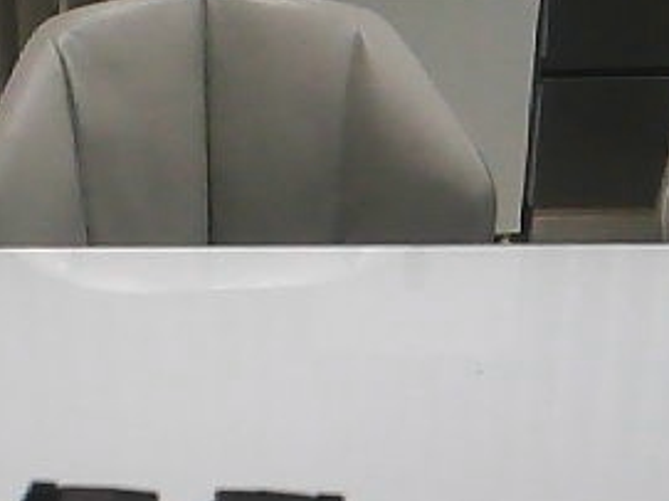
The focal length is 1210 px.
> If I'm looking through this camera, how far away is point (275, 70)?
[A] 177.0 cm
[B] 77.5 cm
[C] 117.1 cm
[C] 117.1 cm
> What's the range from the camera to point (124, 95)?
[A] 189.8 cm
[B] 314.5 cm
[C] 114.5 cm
[C] 114.5 cm
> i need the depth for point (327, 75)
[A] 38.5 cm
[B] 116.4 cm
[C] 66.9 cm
[B] 116.4 cm
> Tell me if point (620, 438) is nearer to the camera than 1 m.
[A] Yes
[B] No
[A] Yes
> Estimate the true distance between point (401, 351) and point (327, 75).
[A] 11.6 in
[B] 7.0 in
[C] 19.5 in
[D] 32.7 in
[C] 19.5 in
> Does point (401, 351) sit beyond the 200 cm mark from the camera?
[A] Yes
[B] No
[B] No
